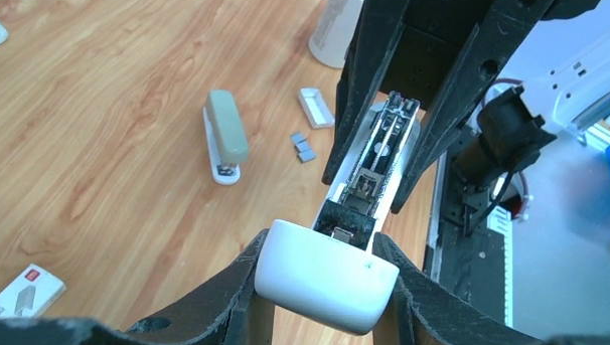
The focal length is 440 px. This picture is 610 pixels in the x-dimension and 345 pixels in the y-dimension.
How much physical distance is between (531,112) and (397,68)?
0.337 meters

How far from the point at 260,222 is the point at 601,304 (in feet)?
1.648

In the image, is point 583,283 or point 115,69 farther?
point 583,283

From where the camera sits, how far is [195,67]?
55.7 centimetres

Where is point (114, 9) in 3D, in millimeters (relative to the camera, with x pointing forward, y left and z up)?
(560, 237, 202)

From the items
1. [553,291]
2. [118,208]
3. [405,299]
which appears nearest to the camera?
[405,299]

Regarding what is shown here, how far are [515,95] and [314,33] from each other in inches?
11.56

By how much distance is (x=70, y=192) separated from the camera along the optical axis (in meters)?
0.414

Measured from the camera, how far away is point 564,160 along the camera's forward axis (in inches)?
29.69

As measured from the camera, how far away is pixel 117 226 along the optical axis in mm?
412

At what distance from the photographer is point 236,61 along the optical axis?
0.589 meters

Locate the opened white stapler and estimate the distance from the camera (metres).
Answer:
[328,287], 0.102 metres

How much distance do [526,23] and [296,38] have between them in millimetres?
505

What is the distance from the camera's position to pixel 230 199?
0.471 m

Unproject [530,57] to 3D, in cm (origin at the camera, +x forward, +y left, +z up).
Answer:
(79.9, -42.3, 21.5)

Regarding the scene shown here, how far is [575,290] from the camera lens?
0.583 metres

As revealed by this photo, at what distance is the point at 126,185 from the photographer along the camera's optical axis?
43.8 centimetres

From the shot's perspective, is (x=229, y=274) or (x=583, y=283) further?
(x=583, y=283)
